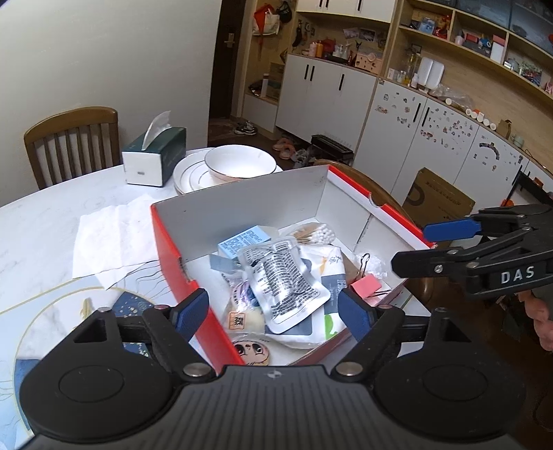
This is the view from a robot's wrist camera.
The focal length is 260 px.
In three-dimensional space, how far apart are the spot at <302, 100> and the spot at <342, 332>? Reply in plain English.
Answer:
I get 8 feet.
Find the depth of the spot at <338, 80>. Reply in plain English.
Answer:
6 feet.
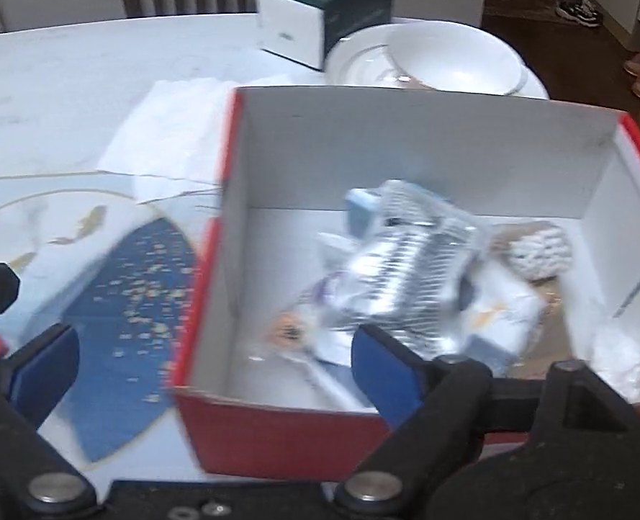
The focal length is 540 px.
In three-dimensional space, how far apart are the spot at <522, 16> and the spot at <245, 342>? Reply in plain English.
Answer:
I get 8 feet.
Find the depth of the spot at <37, 14>. Reply in plain English.
Answer:
4 feet.
